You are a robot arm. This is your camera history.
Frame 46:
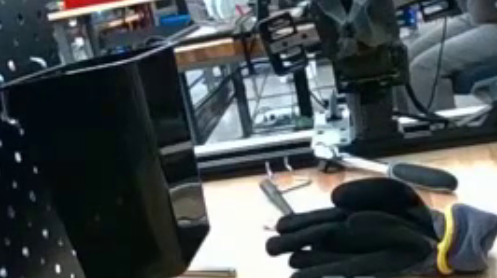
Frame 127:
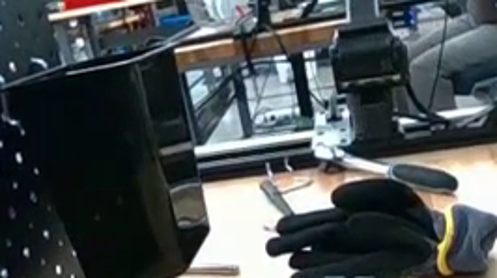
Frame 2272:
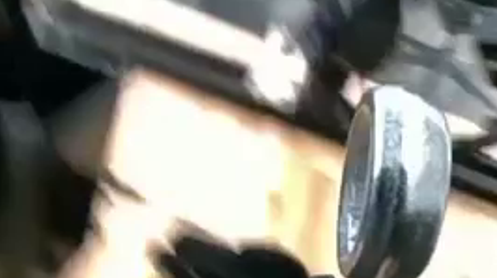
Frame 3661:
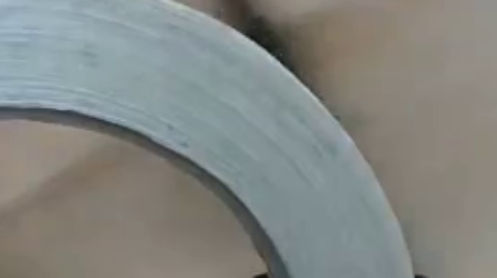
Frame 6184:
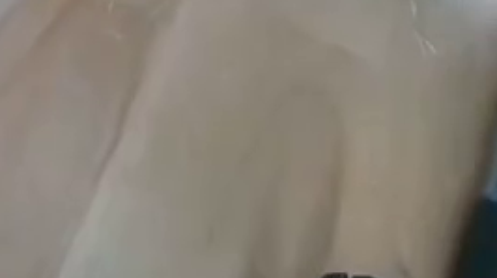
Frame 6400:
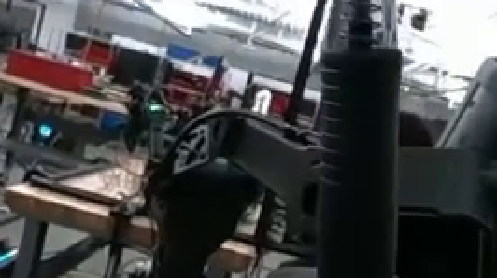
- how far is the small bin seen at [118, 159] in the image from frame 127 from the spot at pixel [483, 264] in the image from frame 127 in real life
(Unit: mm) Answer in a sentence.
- The segment joining the spot at pixel [483, 264] in the image from frame 127 and the small bin seen at [118, 159] in the image from frame 127 has a length of 263 mm.
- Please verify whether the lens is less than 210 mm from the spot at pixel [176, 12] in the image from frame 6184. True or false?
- True
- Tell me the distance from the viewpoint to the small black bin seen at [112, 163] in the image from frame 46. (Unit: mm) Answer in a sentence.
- The small black bin seen at [112, 163] in the image from frame 46 has a depth from the camera of 356 mm.
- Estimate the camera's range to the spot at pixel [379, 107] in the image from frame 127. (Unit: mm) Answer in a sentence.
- From the lens, the spot at pixel [379, 107] in the image from frame 127 is about 744 mm away.
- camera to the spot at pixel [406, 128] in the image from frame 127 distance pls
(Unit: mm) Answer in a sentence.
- The distance between the camera and the spot at pixel [406, 128] in the image from frame 127 comes out to 781 mm.
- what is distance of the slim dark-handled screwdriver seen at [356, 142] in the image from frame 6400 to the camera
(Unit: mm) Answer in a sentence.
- Seen from the camera, the slim dark-handled screwdriver seen at [356, 142] in the image from frame 6400 lies at a depth of 81 mm.
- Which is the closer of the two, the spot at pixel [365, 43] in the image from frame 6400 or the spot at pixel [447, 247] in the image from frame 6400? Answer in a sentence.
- Looking at the spot at pixel [365, 43] in the image from frame 6400 and the spot at pixel [447, 247] in the image from frame 6400, the camera sits closer to the spot at pixel [365, 43] in the image from frame 6400.
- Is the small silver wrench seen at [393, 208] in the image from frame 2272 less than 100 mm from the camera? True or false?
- True
